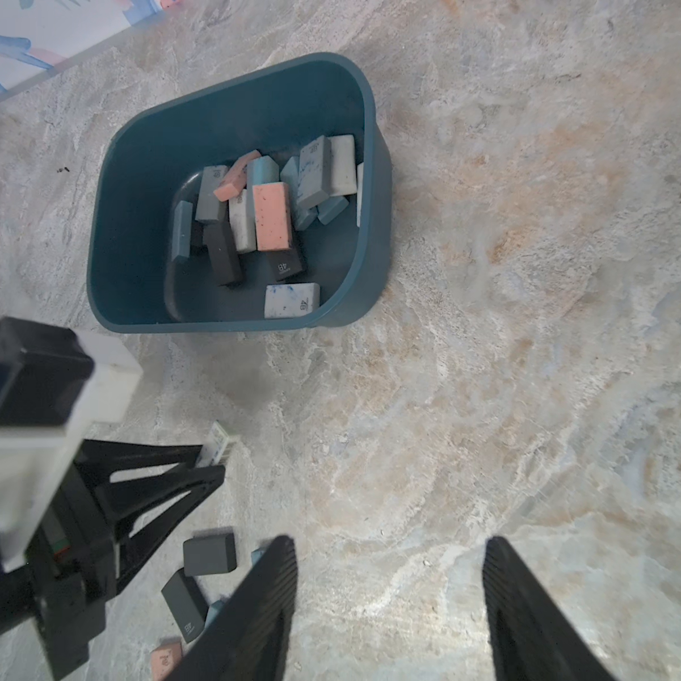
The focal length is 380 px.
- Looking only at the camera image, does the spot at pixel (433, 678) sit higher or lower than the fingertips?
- In the camera image, the spot at pixel (433, 678) appears lower than the fingertips.
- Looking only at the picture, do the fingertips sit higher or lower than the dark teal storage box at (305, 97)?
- In the picture, the fingertips appear lower than the dark teal storage box at (305, 97).
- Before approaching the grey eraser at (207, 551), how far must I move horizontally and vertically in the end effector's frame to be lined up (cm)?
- To center the grey eraser at (207, 551) on the tool axis, the gripper moves 14.4 cm to the left and 17.9 cm down.
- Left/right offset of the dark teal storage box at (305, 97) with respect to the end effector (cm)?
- The left/right displacement of the dark teal storage box at (305, 97) relative to the tool tip is 6.3 cm to the left.
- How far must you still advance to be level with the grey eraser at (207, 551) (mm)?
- The forward offset of the grey eraser at (207, 551) from the gripper's fingertips along the gripper's pointing direction is 132 mm.
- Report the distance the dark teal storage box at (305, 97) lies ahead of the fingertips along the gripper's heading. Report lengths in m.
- To be level with the dark teal storage box at (305, 97), the gripper must still advance 0.247 m.
